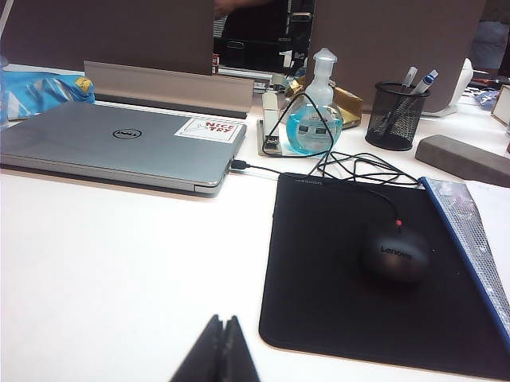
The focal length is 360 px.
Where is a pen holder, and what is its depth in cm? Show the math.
Location: (397, 107)
Opposite edges: (372, 112), (418, 121)
Size in pixels = sqrt((418 - 372)^2 + (121 - 112)^2) = 47 px
Actual size: about 8.0 cm
Distance = focal length * actual size / size in pixels = 360 * 8.0 / 47 = 61.3 cm
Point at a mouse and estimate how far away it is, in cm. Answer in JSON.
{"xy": [395, 251], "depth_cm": 33.3}
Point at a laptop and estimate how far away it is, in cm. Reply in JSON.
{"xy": [147, 149], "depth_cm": 50.1}
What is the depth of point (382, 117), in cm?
64.4
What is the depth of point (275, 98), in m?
0.657
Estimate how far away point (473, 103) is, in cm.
101.7
